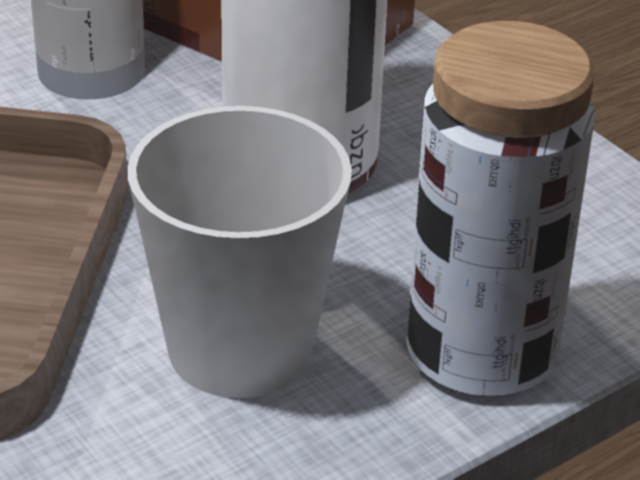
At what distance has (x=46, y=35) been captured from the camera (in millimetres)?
803

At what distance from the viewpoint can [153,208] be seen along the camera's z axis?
1.997 feet

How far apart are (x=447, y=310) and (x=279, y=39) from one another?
139 millimetres

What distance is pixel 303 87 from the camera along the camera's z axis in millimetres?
713

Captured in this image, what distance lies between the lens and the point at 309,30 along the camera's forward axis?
27.40 inches

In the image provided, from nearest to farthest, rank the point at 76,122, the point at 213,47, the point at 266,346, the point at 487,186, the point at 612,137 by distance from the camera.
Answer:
the point at 487,186, the point at 266,346, the point at 76,122, the point at 213,47, the point at 612,137

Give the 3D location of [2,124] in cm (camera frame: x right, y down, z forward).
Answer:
(-14.1, -5.1, 76.9)

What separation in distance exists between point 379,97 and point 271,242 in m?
0.163

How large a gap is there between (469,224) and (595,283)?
0.423 feet

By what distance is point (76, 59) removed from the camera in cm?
80.4

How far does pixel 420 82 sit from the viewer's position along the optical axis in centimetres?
83.7

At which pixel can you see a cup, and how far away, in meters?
(239, 281), 0.613 meters

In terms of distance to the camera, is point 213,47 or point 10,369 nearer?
point 10,369

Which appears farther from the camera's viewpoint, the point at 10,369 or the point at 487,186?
the point at 10,369

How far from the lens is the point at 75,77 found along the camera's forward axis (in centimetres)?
81.1

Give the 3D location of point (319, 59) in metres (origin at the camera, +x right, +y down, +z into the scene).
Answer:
(0.000, -0.074, 0.705)

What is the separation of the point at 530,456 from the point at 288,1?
0.202 m

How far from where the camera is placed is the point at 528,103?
0.579 m
